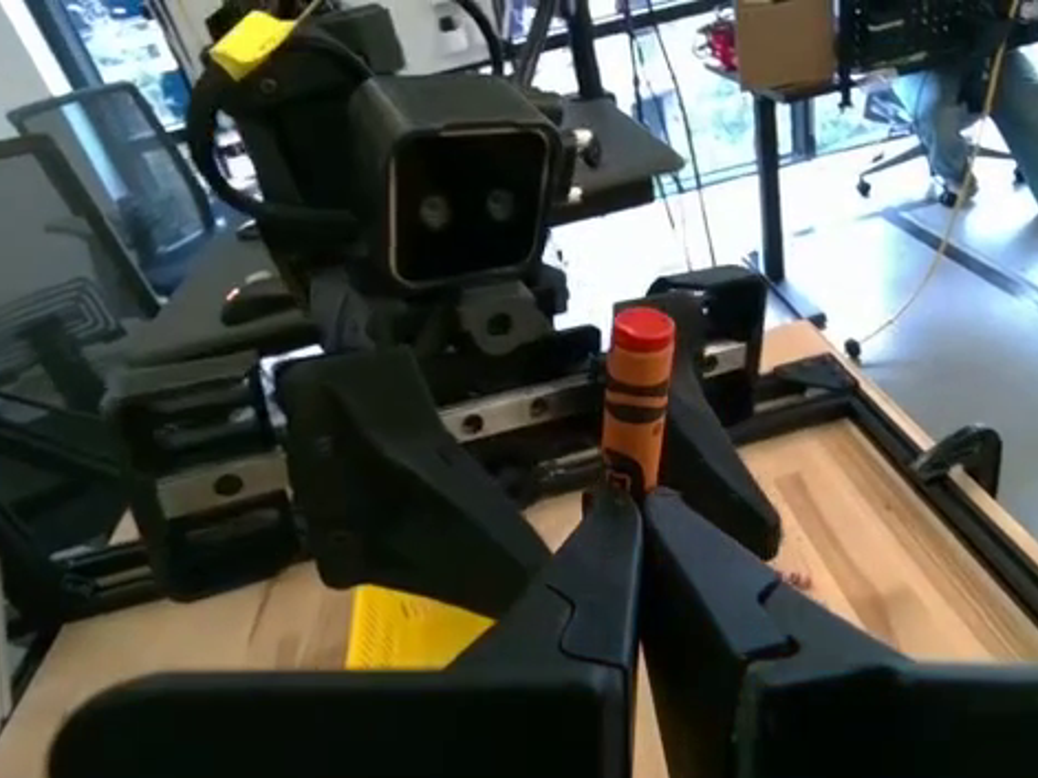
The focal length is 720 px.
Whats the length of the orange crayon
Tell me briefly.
Maybe 2.6 centimetres.
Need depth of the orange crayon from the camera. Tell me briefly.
9.2 centimetres.
